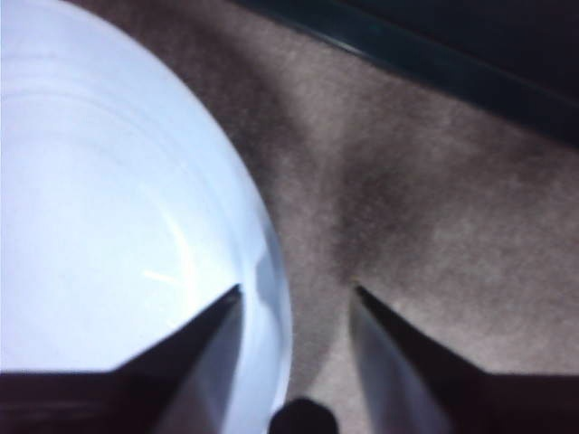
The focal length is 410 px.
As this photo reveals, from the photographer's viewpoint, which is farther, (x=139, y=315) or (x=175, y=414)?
(x=139, y=315)

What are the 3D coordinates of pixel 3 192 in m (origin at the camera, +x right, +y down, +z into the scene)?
(-0.099, -0.008, 0.138)

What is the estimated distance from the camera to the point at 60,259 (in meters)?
0.143

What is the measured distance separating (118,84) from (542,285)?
0.139 meters

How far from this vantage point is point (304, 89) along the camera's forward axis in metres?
0.125

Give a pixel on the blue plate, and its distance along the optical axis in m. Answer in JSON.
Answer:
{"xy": [109, 218], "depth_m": 0.136}

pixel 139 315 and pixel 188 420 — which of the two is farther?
pixel 139 315

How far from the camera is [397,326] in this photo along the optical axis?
0.100 m

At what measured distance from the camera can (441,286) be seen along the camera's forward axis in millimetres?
129

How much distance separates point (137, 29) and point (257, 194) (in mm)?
69

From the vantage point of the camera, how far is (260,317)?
4.99 inches

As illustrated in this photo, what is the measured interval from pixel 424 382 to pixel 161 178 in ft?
0.311

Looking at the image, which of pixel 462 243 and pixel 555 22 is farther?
pixel 462 243

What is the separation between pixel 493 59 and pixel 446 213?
1.74 inches

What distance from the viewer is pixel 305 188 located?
5.19 inches

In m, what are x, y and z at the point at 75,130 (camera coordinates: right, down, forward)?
(-0.070, -0.027, 0.129)

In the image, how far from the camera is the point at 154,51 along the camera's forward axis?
0.133 meters

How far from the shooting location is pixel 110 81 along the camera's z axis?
121 millimetres
